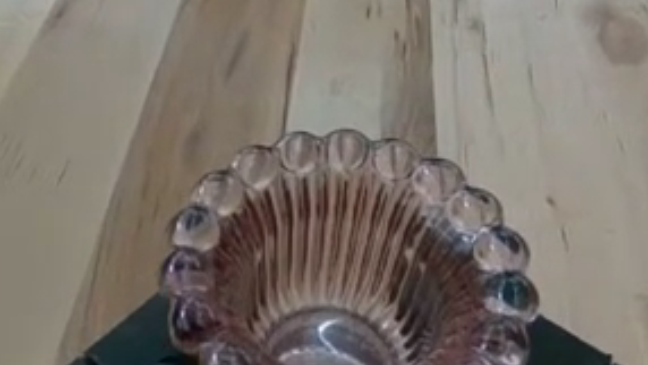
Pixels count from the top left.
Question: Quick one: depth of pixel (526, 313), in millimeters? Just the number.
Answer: 78

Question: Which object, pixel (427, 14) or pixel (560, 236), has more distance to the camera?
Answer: pixel (427, 14)

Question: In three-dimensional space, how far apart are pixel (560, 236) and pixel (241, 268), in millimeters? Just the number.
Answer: 147

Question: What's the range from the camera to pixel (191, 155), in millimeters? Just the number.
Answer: 224

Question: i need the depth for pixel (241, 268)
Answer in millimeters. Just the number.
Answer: 92

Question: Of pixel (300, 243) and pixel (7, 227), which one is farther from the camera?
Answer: pixel (7, 227)

